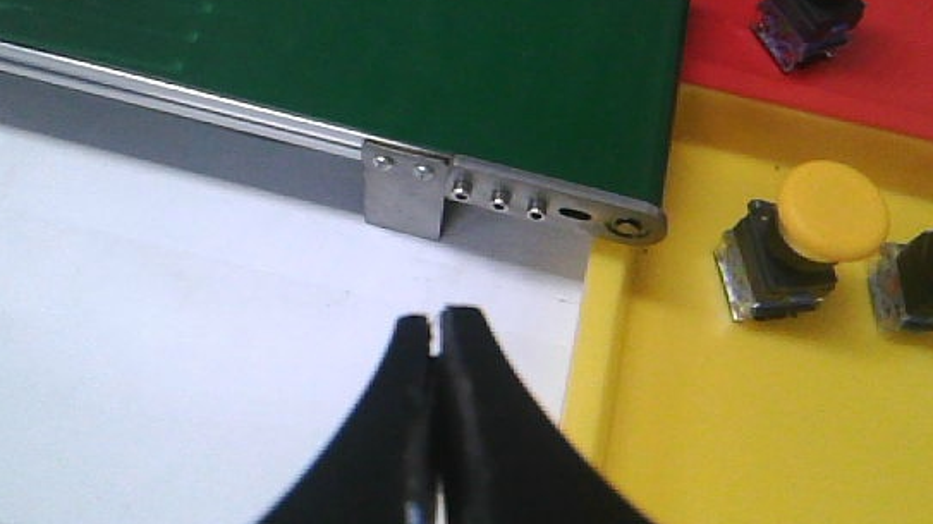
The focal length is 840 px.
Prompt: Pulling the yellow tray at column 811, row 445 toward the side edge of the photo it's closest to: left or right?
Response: right

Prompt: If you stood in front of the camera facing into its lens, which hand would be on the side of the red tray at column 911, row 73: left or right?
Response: left

